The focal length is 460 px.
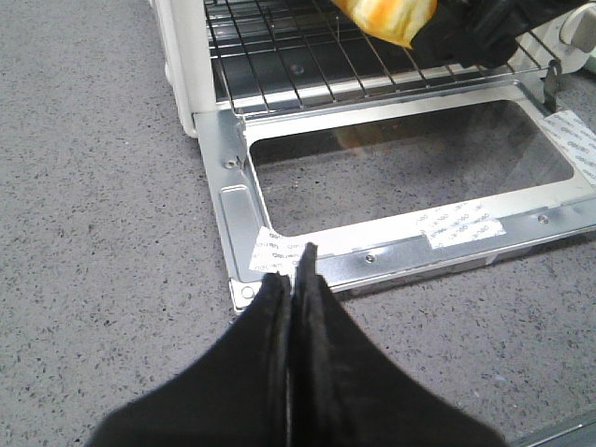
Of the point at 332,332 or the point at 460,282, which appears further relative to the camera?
the point at 460,282

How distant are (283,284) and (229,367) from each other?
0.145 ft

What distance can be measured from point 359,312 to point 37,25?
45.7 centimetres

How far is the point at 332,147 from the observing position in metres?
0.382

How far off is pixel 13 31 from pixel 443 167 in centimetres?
45.7

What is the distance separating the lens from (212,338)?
27.6 centimetres

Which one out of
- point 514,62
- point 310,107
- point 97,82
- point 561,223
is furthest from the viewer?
point 97,82

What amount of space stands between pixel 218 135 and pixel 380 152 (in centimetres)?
13.7

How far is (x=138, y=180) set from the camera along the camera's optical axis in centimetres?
35.2

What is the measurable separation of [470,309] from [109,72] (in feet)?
1.244

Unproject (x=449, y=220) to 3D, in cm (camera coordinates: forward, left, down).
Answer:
(29.4, -9.7, -0.2)

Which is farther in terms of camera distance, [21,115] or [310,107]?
[21,115]

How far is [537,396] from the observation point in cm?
26.2

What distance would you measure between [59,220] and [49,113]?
126mm

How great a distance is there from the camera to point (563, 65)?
400mm

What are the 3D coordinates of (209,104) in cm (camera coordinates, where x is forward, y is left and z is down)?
(33.6, 6.6, -8.8)

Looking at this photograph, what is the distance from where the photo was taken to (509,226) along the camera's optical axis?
0.293 metres

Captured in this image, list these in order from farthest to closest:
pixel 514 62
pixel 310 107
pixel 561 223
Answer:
pixel 514 62, pixel 310 107, pixel 561 223

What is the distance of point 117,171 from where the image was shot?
35.7 cm

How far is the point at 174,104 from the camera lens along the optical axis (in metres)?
0.411

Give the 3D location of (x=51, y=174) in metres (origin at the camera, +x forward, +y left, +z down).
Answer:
(0.353, 0.188, -0.038)

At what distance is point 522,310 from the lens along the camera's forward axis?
0.294 m
